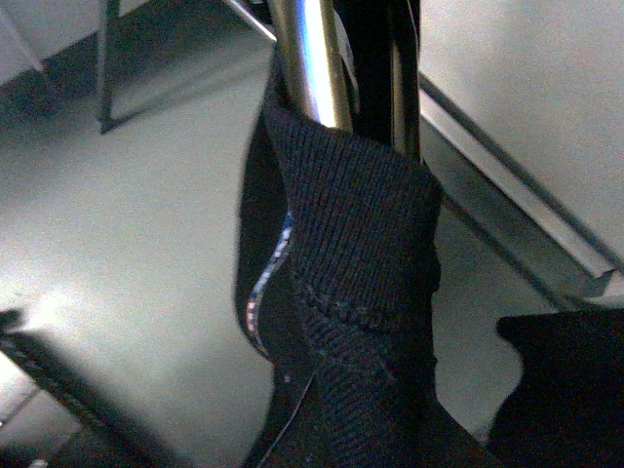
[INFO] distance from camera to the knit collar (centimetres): 6
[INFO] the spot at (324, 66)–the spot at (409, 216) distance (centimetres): 3
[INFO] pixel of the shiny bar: (307, 58)
